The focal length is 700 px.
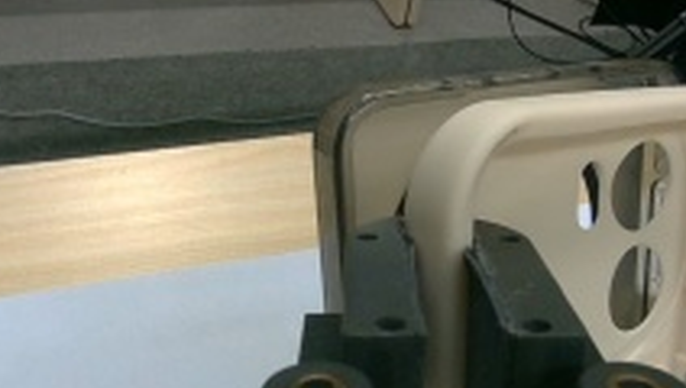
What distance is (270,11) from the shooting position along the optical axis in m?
1.769

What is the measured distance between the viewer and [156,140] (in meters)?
1.375

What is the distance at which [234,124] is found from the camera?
56.40 inches

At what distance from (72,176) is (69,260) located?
0.180 feet

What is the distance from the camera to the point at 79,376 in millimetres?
240

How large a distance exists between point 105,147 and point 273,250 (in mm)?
1113

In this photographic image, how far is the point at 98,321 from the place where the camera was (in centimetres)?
25.8

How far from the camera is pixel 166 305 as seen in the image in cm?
26.6

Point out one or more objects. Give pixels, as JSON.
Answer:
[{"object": "phone case", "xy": [593, 215]}]

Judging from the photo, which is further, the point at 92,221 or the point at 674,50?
the point at 674,50

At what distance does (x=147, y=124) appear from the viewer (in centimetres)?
140.3

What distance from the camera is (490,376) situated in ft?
0.275

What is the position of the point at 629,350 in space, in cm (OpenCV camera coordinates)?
(6.5, 3.6, 15.5)

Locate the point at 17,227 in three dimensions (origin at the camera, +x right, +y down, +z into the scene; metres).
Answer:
(-0.143, 0.015, 0.315)

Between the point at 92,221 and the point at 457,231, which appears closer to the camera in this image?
the point at 457,231

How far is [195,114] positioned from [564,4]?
1119 millimetres

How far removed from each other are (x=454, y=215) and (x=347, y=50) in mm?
1614
